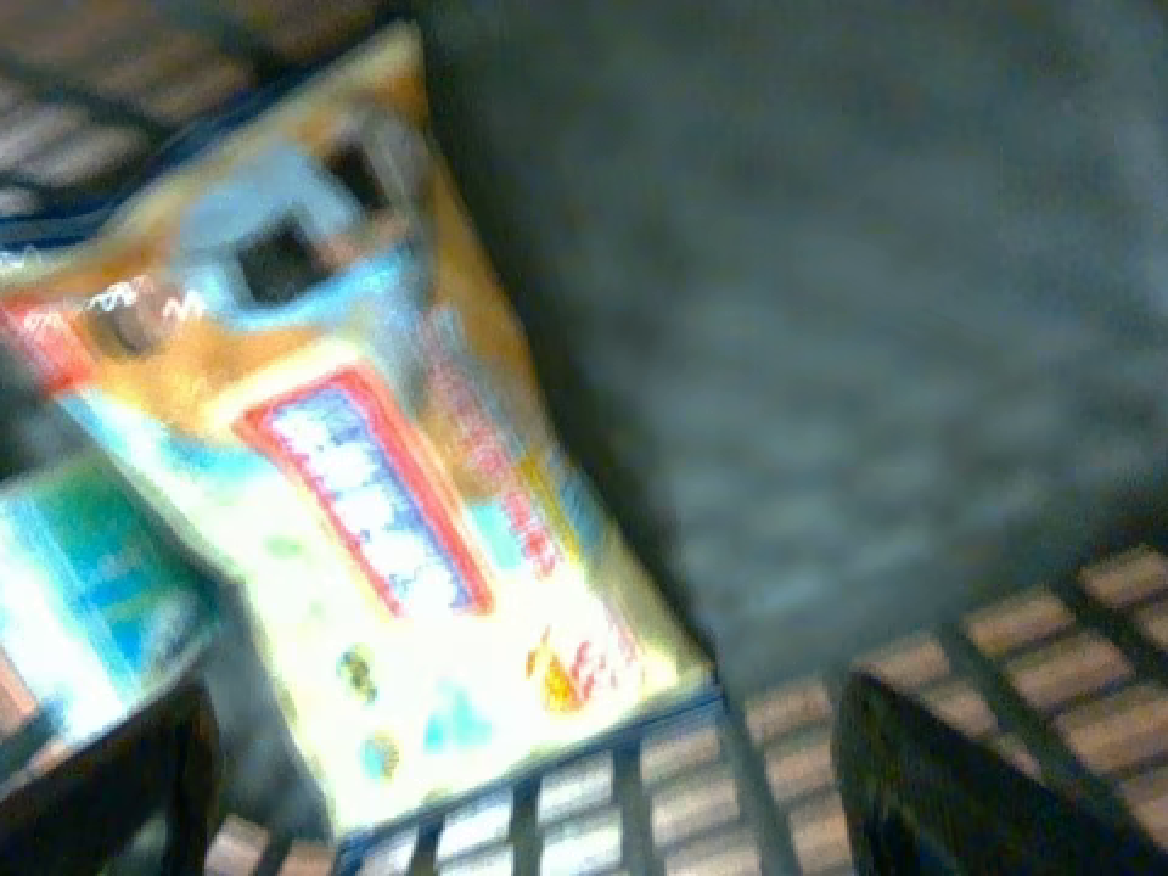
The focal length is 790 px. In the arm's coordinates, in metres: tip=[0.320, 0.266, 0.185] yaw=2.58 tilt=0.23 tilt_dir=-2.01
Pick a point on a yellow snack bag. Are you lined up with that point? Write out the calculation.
Yellow snack bag: at (268, 339)
Going straight down, the gripper lands at: (543, 462)
Error right in the image: about -0.067 m
Error up in the image: about 0.033 m
Image right, in the arm's axes = (cos(yaw), sin(yaw)) = (cos(2.58), sin(2.58)) = (-0.846, 0.533)
Image up, in the arm's axes = (-sin(yaw), cos(yaw)) = (-0.533, -0.846)
Move = error right * image right + error up * image up = -0.067 * (-0.846, 0.533) + 0.033 * (-0.533, -0.846) = (0.039, -0.064) m
New position = tip + move = (0.320, 0.266) + (0.039, -0.064) = (0.359, 0.202) m
Distance to move = sqrt(0.039^2 + (-0.064)^2) = 0.075 m
Lined up (within 0.02 m)? 0.075 >= 0.02, so no
